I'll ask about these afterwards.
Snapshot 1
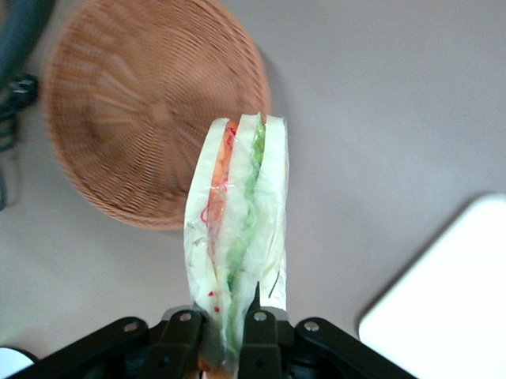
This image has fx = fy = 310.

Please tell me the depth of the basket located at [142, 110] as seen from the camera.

416 millimetres

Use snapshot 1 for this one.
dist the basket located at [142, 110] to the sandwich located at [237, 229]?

337 millimetres

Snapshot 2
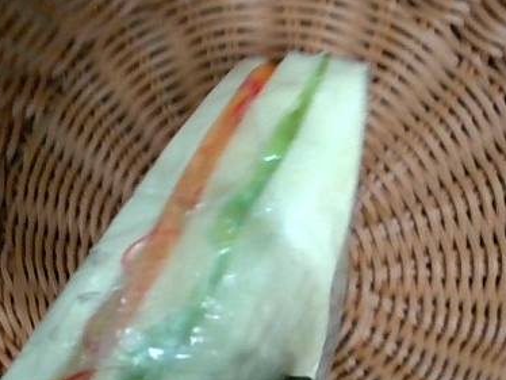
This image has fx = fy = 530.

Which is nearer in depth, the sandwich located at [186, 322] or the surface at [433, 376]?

the sandwich located at [186, 322]

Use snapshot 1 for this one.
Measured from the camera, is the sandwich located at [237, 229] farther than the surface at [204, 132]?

no

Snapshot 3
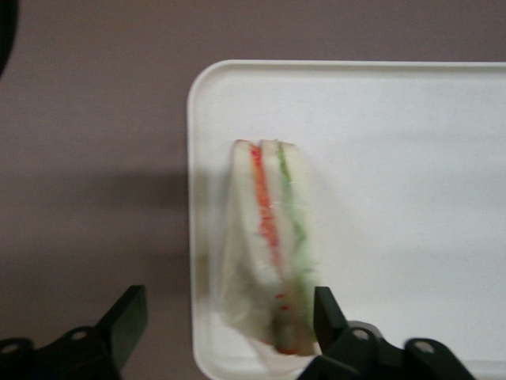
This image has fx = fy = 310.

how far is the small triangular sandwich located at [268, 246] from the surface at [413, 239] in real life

143 millimetres

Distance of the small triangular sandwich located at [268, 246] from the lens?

183 millimetres

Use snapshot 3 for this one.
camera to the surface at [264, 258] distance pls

178 millimetres

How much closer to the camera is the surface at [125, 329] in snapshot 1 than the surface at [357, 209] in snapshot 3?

146 millimetres

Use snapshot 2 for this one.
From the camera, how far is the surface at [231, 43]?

197 millimetres

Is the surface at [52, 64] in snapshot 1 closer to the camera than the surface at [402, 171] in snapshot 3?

no

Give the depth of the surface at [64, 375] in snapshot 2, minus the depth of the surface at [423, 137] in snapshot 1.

-251 millimetres

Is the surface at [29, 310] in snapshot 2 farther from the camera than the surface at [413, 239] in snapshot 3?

no

